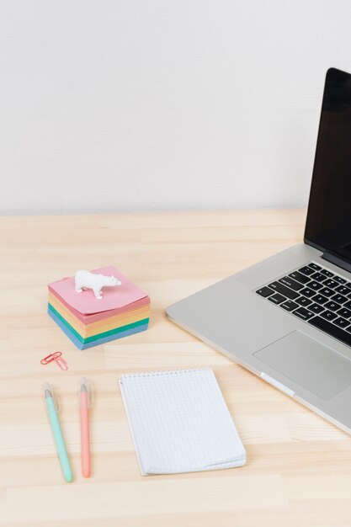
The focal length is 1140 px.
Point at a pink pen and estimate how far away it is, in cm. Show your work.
Location: (85, 424)
Opposite edges: (84, 377), (86, 476)
Span in pixels = sqrt((86 - 84)^2 + (476 - 377)^2) = 99 px
Real span ≈ 10.6 cm
Distance from the camera = focal length * real span / span in pixels = 1140 * 10.6 / 99 = 122.1 cm
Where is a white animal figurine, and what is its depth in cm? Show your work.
Location: (93, 282)
Opposite edges: (74, 280), (121, 283)
Span in pixels = sqrt((121 - 74)^2 + (283 - 280)^2) = 47 px
Real span ≈ 5.5 cm
Distance from the camera = focal length * real span / span in pixels = 1140 * 5.5 / 47 = 133.4 cm
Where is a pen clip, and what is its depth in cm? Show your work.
Location: (85, 390)
Opposite edges: (83, 377), (88, 407)
Span in pixels = sqrt((88 - 83)^2 + (407 - 377)^2) = 30 px
Real span ≈ 3.4 cm
Distance from the camera = focal length * real span / span in pixels = 1140 * 3.4 / 30 = 129.2 cm
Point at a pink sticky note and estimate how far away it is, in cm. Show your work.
Location: (108, 294)
Opposite edges: (50, 290), (146, 293)
Span in pixels = sqrt((146 - 50)^2 + (293 - 290)^2) = 96 px
Real span ≈ 11.2 cm
Distance from the camera = focal length * real span / span in pixels = 1140 * 11.2 / 96 = 133.0 cm
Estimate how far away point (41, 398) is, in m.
1.240
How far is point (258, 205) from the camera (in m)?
1.684
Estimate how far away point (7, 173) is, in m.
1.591
